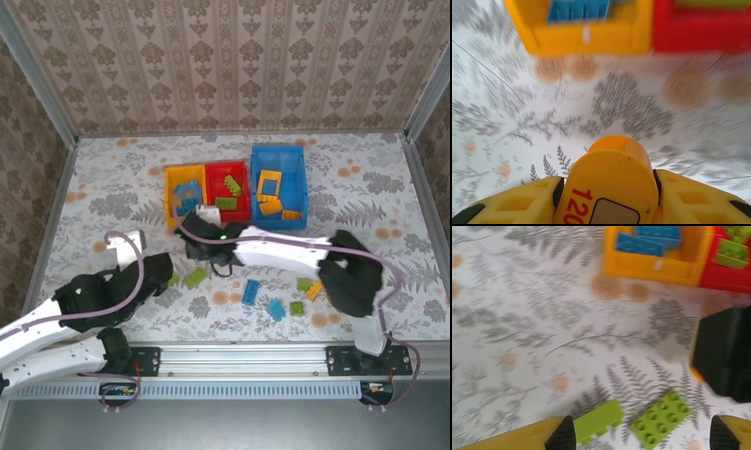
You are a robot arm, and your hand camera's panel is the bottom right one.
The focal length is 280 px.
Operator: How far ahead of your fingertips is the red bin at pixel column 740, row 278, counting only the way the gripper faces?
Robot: About 27.2 cm.
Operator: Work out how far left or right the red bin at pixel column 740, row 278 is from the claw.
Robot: 12.8 cm to the right, roughly.
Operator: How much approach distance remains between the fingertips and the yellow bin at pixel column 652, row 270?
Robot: I'd say 25.3 cm.
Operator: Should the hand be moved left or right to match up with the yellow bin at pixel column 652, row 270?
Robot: The answer is right.
